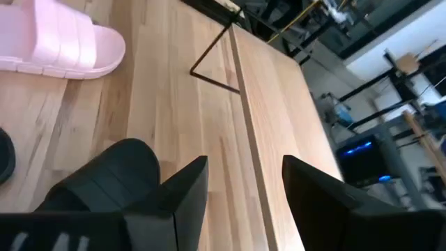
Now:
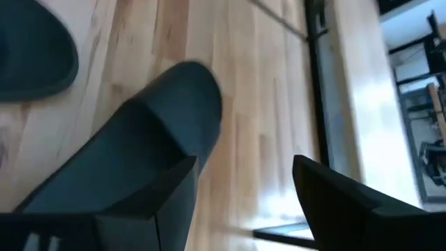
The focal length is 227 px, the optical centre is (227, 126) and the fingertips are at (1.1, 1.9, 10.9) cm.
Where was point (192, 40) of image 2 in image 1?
[133, 121]
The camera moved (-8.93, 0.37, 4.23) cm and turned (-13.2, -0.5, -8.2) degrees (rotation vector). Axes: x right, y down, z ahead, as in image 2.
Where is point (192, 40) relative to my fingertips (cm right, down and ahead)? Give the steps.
In image 1: (133, 121)
Lens distortion: small
With the camera's turn undone = (133, 121) rotated by (13.2, 0.5, 8.2) degrees = (137, 54)
Shift in x = 137 - 192 = -55 px
Pixels from centre = 137 - 227 = -90 px
Depth = (focal length · move right - pixels from centre · move ahead) / shift = (227 · (-8.93) - (-90) · 4.23) / (-55) = (-2027.11 - (-380.7)) / (-55) = -1646.41 / (-55) = 29.9 cm
Right of the camera = (x - centre x) · depth / focal length = (192 - 227) · 29.9 / 227 = -4.6 cm
Down from the camera = (y - centre y) · depth / focal length = (40 - 126) · 29.9 / 227 = -11.3 cm
From the fingertips = (right, down, depth) - fingertips = (-4.6, -11.3, 29.9) - (1.1, 1.9, 10.9) = (-5.7, -13.2, 19.0) cm
Between the fingers? no
